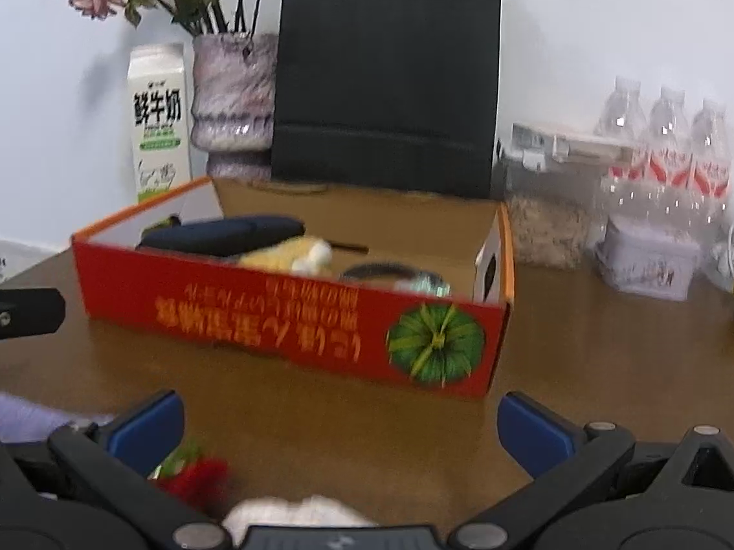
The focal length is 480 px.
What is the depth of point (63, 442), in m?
0.075
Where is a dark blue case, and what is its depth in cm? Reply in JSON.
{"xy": [225, 233], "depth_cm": 35.2}
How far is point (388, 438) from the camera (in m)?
0.261
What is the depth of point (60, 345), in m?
0.330
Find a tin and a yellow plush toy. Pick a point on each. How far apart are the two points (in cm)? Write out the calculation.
Tin: pixel (646, 259), depth ~ 43.4 cm
Yellow plush toy: pixel (287, 255), depth ~ 35.2 cm
Gap across the image ~ 36.0 cm
Depth gap = 43.4 - 35.2 = 8.2 cm
Distance = sqrt(gap across the image**2 + depth gap**2) = sqrt(36.0**2 + 8.2**2) = 36.9 cm
